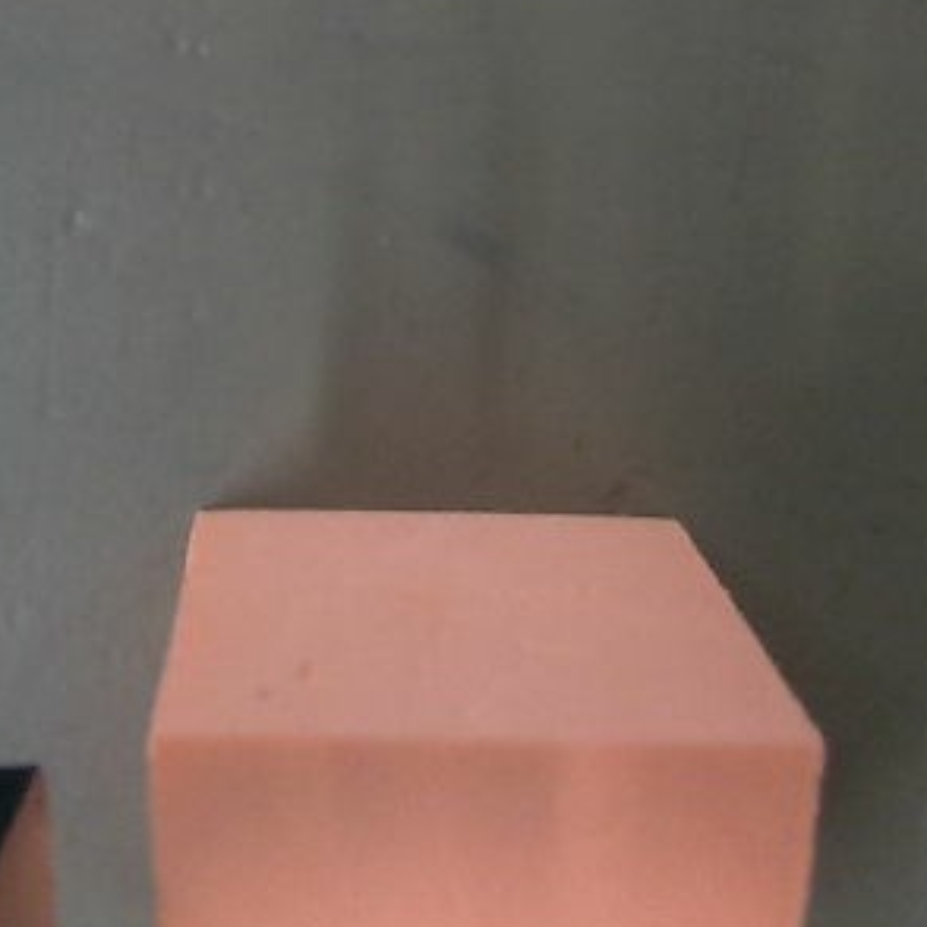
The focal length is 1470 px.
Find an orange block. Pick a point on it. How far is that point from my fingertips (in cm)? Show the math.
Where the fingertips would meet: pixel (484, 793), depth ≈ 16.0 cm
Orange block: pixel (483, 764), depth ≈ 13.0 cm
Ahead = object depth − fingertip depth = 13.0 − 16.0 = -3.0 cm
Right of the fingertips ≈ -0.2 cm
Down from the fingertips ≈ -1.3 cm
Straight-line distance = √(ahead² + right² + down²) = √((-3.0)² + (-0.2)² + (-1.3)²) = 3.3 cm
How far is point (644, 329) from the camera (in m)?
0.184
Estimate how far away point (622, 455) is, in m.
0.187
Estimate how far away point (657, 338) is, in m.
0.184
